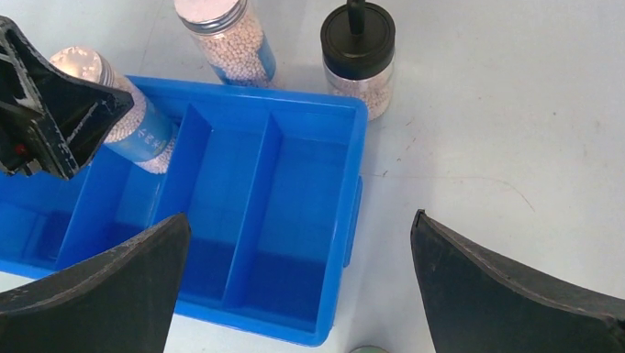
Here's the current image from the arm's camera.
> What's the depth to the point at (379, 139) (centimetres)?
40.9 cm.
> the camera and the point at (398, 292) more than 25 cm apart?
yes
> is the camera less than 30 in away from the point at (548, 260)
yes
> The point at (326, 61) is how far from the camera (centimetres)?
Maybe 33.9 cm.
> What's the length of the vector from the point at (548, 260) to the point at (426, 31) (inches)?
I get 10.4 in.
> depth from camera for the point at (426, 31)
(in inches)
The depth is 17.3 in.
